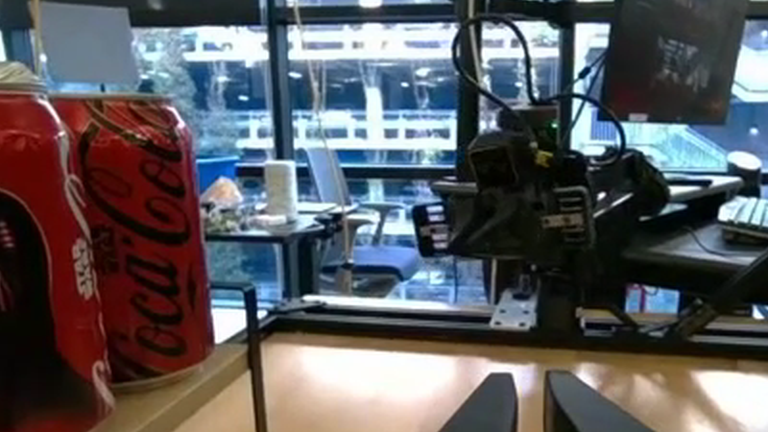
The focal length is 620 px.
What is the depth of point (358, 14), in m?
3.33
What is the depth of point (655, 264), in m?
1.00
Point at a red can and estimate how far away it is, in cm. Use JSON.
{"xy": [135, 164], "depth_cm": 24.2}
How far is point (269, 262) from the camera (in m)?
2.82
